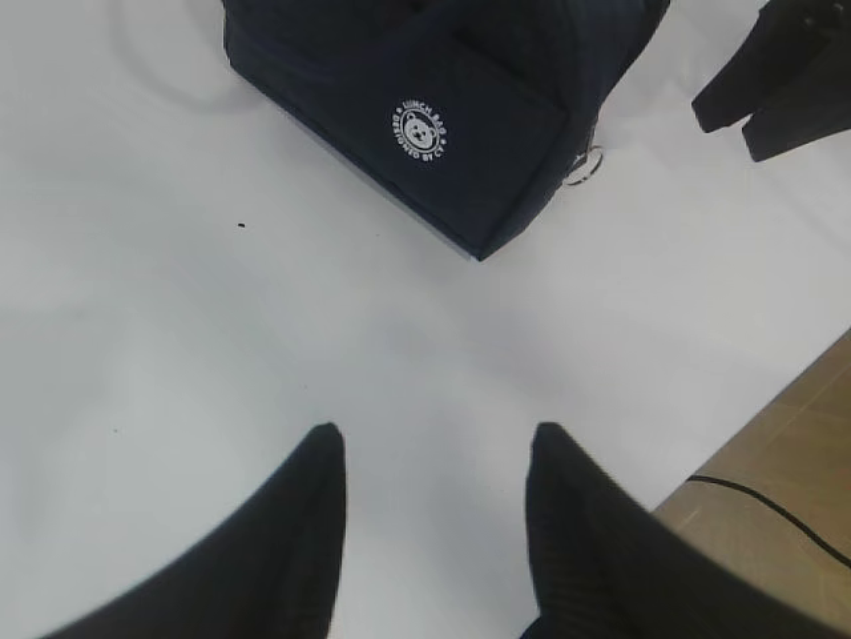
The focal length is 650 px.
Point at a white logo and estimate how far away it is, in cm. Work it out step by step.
Location: (418, 127)
Edges: (397, 108), (443, 154)
Apparent size = √((443 - 397)² + (154 - 108)²) = 65 px
True size ≈ 3.4 cm
Distance = focal length · true size / apparent size = 650 · 3.4 / 65 = 34.0 cm
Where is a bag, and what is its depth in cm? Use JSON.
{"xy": [466, 103], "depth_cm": 31.4}
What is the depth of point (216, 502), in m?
0.333
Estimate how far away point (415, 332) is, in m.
0.387
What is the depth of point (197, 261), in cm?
37.9
